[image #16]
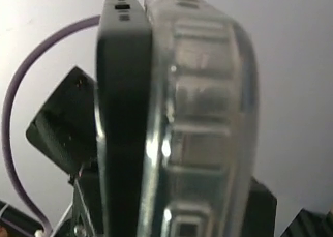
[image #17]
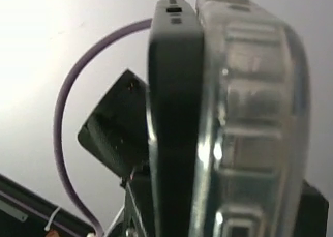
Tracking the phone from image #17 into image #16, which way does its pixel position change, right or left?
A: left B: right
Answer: A
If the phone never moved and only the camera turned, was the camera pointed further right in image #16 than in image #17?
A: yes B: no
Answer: A
